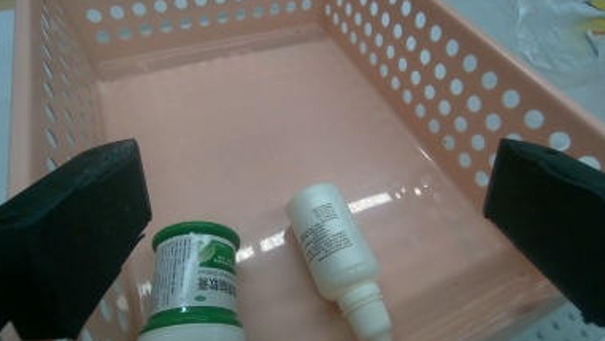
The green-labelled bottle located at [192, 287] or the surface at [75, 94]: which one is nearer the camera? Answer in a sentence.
Of the surface at [75, 94] and the green-labelled bottle located at [192, 287], the one nearer the lens is the green-labelled bottle located at [192, 287].
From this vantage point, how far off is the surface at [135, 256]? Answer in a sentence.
From the viewpoint of this photo, the surface at [135, 256] is 6.9 in away.
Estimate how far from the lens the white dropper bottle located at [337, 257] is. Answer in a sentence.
Relative to the camera, the white dropper bottle located at [337, 257] sits at a depth of 6.1 in.
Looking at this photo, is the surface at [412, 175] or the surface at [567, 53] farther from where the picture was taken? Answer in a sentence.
Of the surface at [412, 175] and the surface at [567, 53], the one sitting further away is the surface at [567, 53].
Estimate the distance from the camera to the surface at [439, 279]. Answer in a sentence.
From where the picture was taken, the surface at [439, 279] is about 7.1 in away.
